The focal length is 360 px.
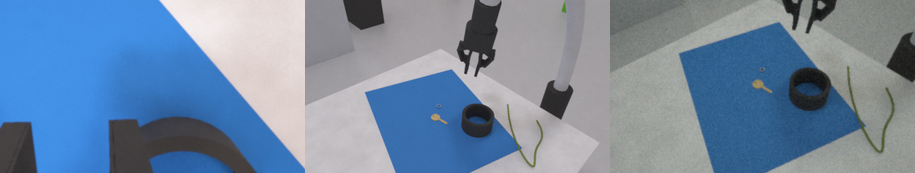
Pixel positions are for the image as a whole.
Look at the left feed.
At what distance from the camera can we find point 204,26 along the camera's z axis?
24.0 centimetres

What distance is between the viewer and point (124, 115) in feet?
0.806

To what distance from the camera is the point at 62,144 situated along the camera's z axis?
24.8cm

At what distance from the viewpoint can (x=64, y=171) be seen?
0.823 ft

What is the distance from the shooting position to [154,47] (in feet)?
0.787

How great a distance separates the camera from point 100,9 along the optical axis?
0.236 metres

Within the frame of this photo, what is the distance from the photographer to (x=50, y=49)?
24.0 cm

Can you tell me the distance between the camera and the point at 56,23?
237 millimetres
